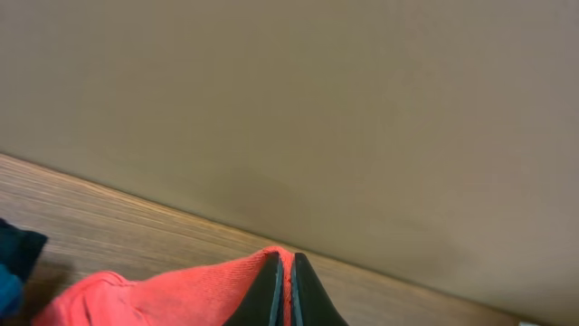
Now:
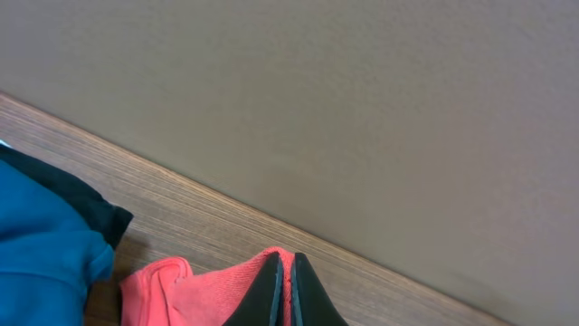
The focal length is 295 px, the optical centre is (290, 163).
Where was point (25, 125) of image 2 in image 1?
out of view
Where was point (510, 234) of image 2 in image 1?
[431, 214]
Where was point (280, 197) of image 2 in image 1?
[218, 201]
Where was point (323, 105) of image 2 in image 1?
[248, 108]
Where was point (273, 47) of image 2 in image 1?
[190, 52]
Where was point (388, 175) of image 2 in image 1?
[319, 170]
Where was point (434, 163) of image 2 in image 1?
[359, 156]
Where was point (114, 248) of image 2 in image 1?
[24, 278]
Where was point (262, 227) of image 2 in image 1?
[202, 233]
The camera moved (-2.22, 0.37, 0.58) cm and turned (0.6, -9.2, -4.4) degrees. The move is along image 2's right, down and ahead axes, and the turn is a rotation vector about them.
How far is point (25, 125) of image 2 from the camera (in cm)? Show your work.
Same point in image 1: out of view, so can't triangulate
Depth by eye ≈ 33.4 cm
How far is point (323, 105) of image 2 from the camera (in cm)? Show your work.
Same point in image 1: (248, 108)
Lens distortion: small
Without the rotation = (248, 108) rotated by (-0.6, 9.2, 4.4) degrees = (300, 110)
Parallax in x = 300 − 323 = -23 px
Pixels from centre = 300 − 290 = 10 px
Depth = (focal length × move right − pixels from centre × move ahead) ÷ parallax = (295 × (-2.22) − 10 × 0.58) ÷ (-23) = (-654.9 − 5.8) ÷ (-23) = -660.7 ÷ (-23) = 28.7 cm
